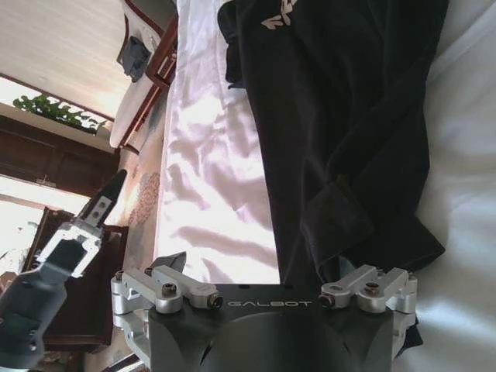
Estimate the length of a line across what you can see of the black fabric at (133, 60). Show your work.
Physical size ≈ 39.6 cm
Endpoints: (127, 74), (142, 42)
Size in the image = √((142 - 127)² + (74 - 42)²) = 35 px
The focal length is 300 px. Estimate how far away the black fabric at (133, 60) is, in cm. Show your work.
Depth = focal length × physical size / size in the image = 300 × 39.6 / 35 = 339.4 cm
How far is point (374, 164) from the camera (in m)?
0.24
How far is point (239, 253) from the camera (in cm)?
38.2
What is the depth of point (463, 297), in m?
0.17
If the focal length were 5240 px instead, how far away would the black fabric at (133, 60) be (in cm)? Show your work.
Depth = focal length × physical size / size in the image = 5240 × 39.6 / 35 = 5928.7 cm
